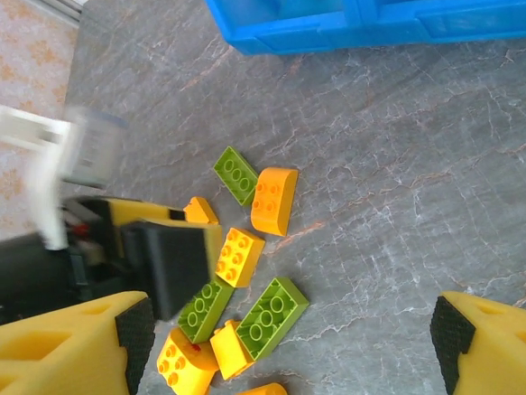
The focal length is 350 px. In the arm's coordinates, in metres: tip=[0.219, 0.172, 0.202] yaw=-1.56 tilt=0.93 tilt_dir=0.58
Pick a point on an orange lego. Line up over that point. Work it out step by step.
Orange lego: at (275, 184)
Going straight down, the gripper lands at: (451, 290)
Offset right in the picture: about -0.135 m
Offset up in the picture: about 0.090 m
Picture right, in the arm's axes = (cos(yaw), sin(yaw)) = (cos(-1.56), sin(-1.56)) = (0.011, -1.000)
Picture up, in the arm's axes = (-sin(yaw), cos(yaw)) = (1.000, 0.011)
Move = offset right * picture right + offset up * picture up = -0.135 * (0.011, -1.000) + 0.090 * (1.000, 0.011) = (0.089, 0.136) m
Target = tip + move = (0.219, 0.172) + (0.089, 0.136) = (0.308, 0.308) m
Length of the move = sqrt(0.089^2 + 0.136^2) = 0.163 m
Already lined up (within 0.02 m)? 0.163 >= 0.02, so no
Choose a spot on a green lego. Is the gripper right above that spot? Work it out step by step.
Green lego: at (235, 173)
Going straight down, the gripper lands at: (451, 290)
Offset right in the picture: about -0.195 m
Offset up in the picture: about 0.114 m
Picture right, in the arm's axes = (cos(yaw), sin(yaw)) = (cos(-1.56), sin(-1.56)) = (0.011, -1.000)
Picture up, in the arm's axes = (-sin(yaw), cos(yaw)) = (1.000, 0.011)
Move = offset right * picture right + offset up * picture up = -0.195 * (0.011, -1.000) + 0.114 * (1.000, 0.011) = (0.112, 0.196) m
Target = tip + move = (0.219, 0.172) + (0.112, 0.196) = (0.331, 0.368) m
Length of the move = sqrt(0.112^2 + 0.196^2) = 0.226 m
Lined up (within 0.02 m)? 0.226 >= 0.02, so no
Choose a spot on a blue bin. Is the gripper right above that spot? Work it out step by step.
Blue bin: at (380, 2)
Going straight down, the gripper lands at: (451, 290)
Offset right in the picture: about -0.012 m
Offset up in the picture: about 0.202 m
Picture right, in the arm's axes = (cos(yaw), sin(yaw)) = (cos(-1.56), sin(-1.56)) = (0.011, -1.000)
Picture up, in the arm's axes = (-sin(yaw), cos(yaw)) = (1.000, 0.011)
Move = offset right * picture right + offset up * picture up = -0.012 * (0.011, -1.000) + 0.202 * (1.000, 0.011) = (0.202, 0.014) m
Target = tip + move = (0.219, 0.172) + (0.202, 0.014) = (0.421, 0.186) m
Length of the move = sqrt(0.202^2 + 0.014^2) = 0.202 m
Lined up (within 0.02 m)? 0.202 >= 0.02, so no
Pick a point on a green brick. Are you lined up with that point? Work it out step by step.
Green brick: at (281, 304)
Going straight down, the gripper lands at: (451, 290)
Offset right in the picture: about -0.135 m
Offset up in the picture: about -0.013 m
Picture right, in the arm's axes = (cos(yaw), sin(yaw)) = (cos(-1.56), sin(-1.56)) = (0.011, -1.000)
Picture up, in the arm's axes = (-sin(yaw), cos(yaw)) = (1.000, 0.011)
Move = offset right * picture right + offset up * picture up = -0.135 * (0.011, -1.000) + (-0.013) * (1.000, 0.011) = (-0.014, 0.135) m
Target = tip + move = (0.219, 0.172) + (-0.014, 0.135) = (0.205, 0.307) m
Length of the move = sqrt((-0.014)^2 + 0.135^2) = 0.136 m
Lined up (within 0.02 m)? 0.136 >= 0.02, so no
